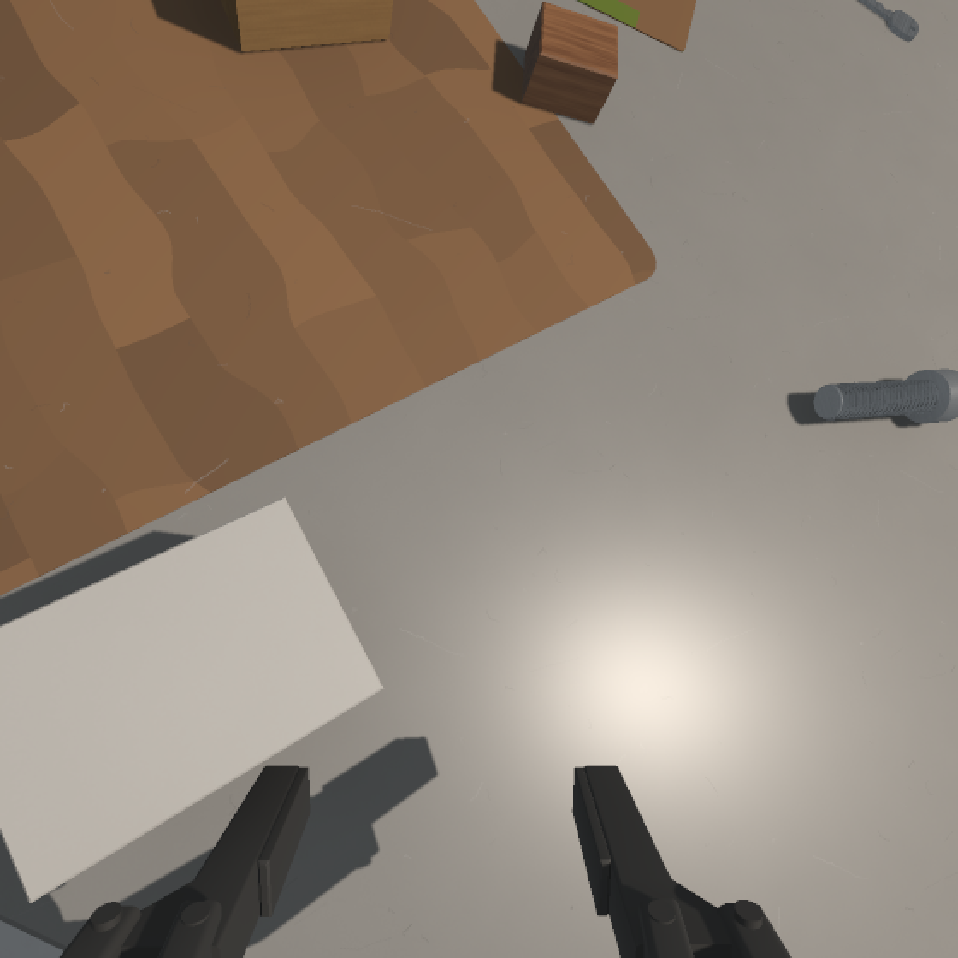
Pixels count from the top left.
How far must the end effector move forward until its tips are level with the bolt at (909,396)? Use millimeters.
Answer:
roughly 137 mm
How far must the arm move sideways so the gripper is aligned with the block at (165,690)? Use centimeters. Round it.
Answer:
left by 6 cm
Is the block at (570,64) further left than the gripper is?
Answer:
no
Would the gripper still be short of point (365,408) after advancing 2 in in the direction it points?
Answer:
yes
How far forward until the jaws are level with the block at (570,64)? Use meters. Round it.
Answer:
roughly 0.16 m
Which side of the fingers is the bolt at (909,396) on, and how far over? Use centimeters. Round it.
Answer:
right by 20 cm
